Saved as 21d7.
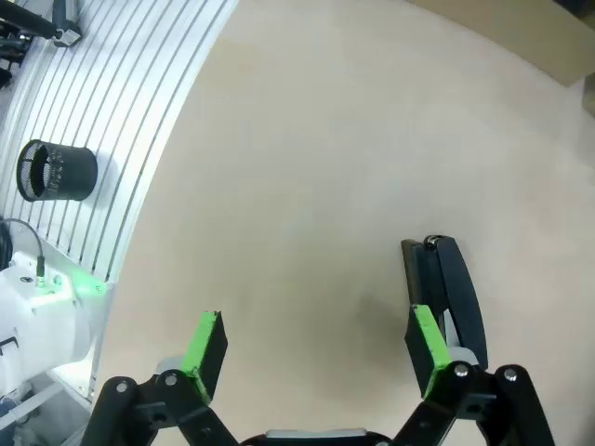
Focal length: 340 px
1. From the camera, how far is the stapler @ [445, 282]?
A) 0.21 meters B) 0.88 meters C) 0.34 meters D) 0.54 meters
A
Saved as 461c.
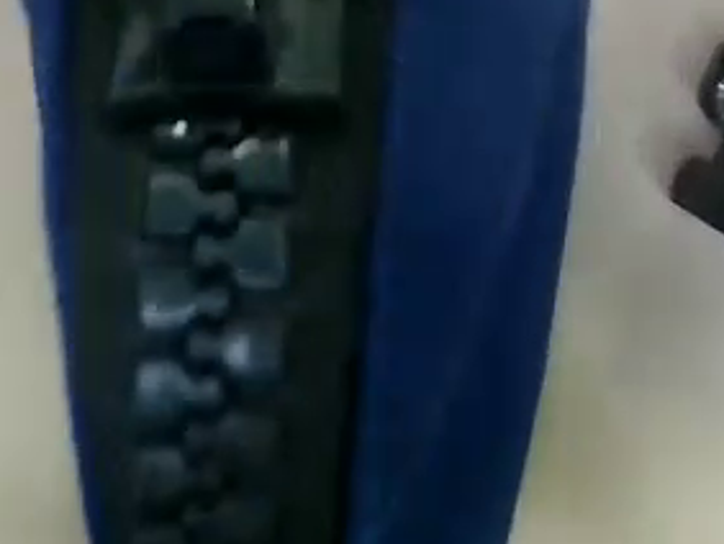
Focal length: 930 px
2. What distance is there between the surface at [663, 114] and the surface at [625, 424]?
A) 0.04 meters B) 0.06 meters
B
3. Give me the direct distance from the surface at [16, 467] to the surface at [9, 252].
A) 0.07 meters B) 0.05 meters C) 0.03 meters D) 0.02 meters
B
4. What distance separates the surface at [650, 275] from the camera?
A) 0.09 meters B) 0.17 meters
B
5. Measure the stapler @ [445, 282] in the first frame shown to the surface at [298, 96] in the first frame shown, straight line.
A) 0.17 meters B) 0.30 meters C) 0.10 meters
A
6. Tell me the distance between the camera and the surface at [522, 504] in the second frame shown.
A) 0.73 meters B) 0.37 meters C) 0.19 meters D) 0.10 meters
C
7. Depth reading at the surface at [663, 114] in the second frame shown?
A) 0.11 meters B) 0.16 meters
B
